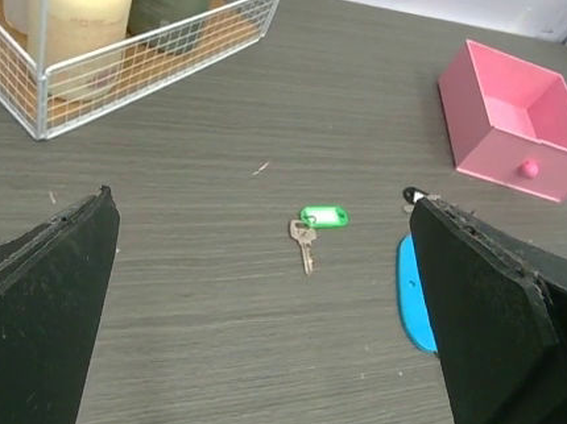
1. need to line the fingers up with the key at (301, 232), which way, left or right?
Right.
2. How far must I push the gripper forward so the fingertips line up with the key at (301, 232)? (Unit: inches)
Roughly 6.2 inches.
